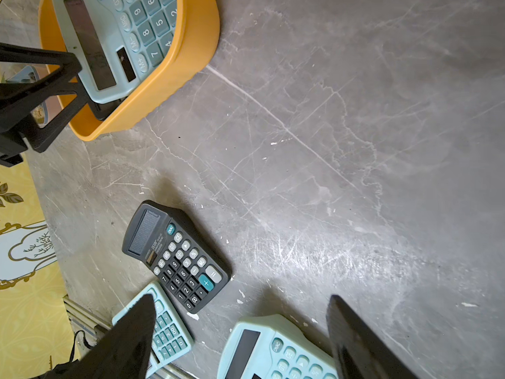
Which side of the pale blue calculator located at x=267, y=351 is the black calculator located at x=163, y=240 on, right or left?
left

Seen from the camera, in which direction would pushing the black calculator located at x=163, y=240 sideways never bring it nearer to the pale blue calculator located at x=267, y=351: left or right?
left

